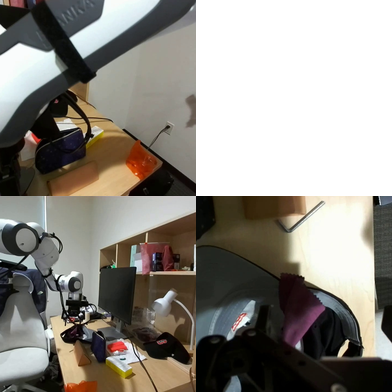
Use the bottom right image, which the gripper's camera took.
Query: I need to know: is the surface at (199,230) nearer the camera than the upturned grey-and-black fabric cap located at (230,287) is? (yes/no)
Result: Yes.
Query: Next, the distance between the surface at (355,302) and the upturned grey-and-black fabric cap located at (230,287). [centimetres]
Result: 17.6 centimetres.
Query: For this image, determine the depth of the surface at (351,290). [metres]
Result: 0.296 metres.
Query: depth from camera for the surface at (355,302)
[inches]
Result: 11.9 inches.
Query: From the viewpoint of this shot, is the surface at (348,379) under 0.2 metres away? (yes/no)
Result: Yes.
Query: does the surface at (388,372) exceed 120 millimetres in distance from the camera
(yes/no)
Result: No.
